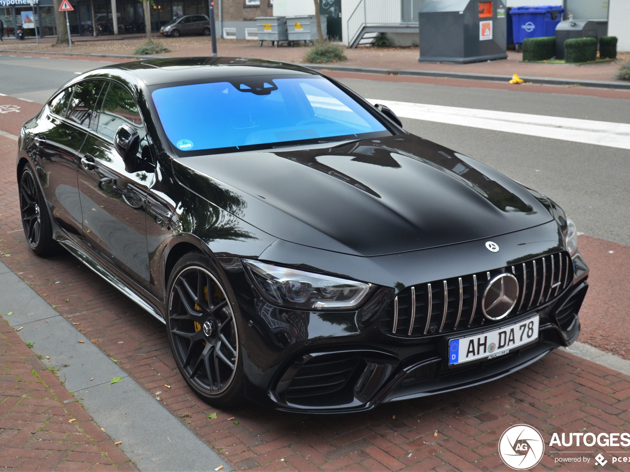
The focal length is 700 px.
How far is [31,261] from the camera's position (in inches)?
234

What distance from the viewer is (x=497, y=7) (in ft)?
68.6

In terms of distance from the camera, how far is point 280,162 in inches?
153

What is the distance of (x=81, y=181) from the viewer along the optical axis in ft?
15.7

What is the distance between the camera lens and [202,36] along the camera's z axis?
49.7m

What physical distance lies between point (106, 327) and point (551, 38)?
18.7 metres

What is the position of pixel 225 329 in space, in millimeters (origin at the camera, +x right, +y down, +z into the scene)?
(-432, 449, 3372)

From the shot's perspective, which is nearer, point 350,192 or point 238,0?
point 350,192

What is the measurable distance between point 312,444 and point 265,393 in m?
0.35

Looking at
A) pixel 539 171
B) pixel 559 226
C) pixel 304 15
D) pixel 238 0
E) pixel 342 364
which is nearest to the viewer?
pixel 342 364

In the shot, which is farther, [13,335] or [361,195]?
[13,335]

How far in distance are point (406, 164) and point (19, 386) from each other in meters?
2.45

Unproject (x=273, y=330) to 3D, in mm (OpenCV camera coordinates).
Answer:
(-177, 407, 3032)

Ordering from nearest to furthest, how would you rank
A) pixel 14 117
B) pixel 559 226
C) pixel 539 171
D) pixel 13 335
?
pixel 559 226 < pixel 13 335 < pixel 539 171 < pixel 14 117

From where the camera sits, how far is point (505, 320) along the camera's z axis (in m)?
3.26

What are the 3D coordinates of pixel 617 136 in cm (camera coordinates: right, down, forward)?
(431, -142, 1003)

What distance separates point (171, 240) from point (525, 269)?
5.82 feet

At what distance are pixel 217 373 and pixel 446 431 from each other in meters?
1.13

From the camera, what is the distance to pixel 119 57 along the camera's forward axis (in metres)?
31.5

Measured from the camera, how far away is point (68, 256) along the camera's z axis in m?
6.11

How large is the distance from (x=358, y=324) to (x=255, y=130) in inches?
68.9

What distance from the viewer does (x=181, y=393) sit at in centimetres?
374
